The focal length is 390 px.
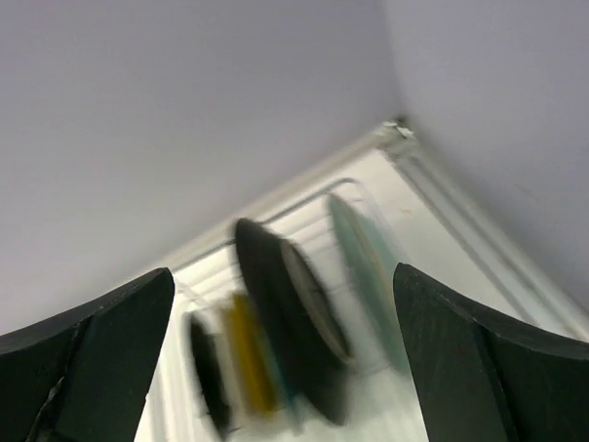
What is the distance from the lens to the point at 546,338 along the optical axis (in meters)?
0.080

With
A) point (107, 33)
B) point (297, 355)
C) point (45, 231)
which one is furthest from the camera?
point (45, 231)

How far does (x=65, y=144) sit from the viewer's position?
457 millimetres

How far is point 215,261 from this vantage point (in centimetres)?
59.4

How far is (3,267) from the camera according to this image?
54.7 cm

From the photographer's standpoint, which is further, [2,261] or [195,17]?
[2,261]

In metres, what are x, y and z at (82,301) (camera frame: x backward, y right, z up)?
(-0.667, -0.370, -0.141)

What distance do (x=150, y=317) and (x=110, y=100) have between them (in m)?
0.394

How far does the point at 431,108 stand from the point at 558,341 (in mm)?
483

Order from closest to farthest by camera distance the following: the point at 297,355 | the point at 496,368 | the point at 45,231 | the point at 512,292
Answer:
1. the point at 496,368
2. the point at 297,355
3. the point at 512,292
4. the point at 45,231

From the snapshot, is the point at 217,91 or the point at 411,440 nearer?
the point at 411,440

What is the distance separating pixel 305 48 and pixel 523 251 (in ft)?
1.214

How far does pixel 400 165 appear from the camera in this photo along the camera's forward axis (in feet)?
1.917

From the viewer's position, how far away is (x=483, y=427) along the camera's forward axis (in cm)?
8.0

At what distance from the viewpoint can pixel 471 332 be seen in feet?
0.277

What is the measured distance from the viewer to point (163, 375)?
526mm

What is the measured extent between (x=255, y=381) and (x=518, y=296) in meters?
0.309

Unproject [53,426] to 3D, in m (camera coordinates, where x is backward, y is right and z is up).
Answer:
(-0.077, -0.049, -0.042)

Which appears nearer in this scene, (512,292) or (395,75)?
(512,292)

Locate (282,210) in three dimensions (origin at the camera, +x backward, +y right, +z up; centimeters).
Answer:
(-60.5, -1.9, 1.7)

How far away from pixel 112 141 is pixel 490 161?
0.454 m

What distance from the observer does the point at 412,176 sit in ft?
1.864

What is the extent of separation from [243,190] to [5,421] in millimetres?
577
